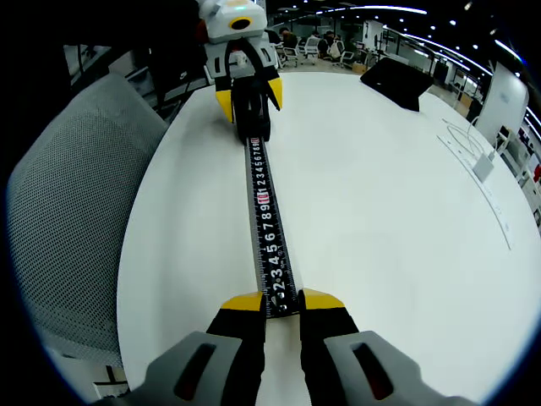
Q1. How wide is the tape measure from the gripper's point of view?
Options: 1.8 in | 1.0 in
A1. 1.0 in

